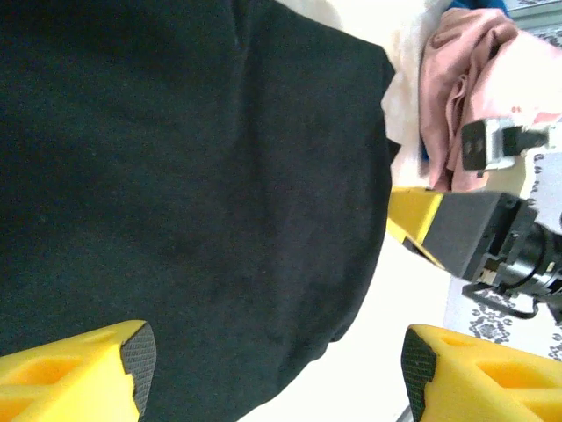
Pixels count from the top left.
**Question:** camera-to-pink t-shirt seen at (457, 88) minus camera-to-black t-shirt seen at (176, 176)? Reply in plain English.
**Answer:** Behind the black t-shirt seen at (176, 176), at a greater camera distance, sits the pink t-shirt seen at (457, 88), by 22.9 centimeters.

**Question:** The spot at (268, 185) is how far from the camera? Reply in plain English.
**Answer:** By my estimate, the spot at (268, 185) is 21.0 centimeters from the camera.

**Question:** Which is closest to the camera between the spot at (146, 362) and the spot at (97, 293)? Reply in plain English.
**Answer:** From the camera's viewpoint, the closer of the spot at (146, 362) and the spot at (97, 293) is the spot at (146, 362).

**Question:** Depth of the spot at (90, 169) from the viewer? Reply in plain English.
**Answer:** The z-distance from the camera to the spot at (90, 169) is 13.8 centimeters.

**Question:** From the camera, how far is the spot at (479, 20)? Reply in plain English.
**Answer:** The camera's distance to the spot at (479, 20) comes out to 35.9 centimeters.

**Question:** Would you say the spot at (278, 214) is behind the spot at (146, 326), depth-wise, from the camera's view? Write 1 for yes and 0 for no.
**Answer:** 1

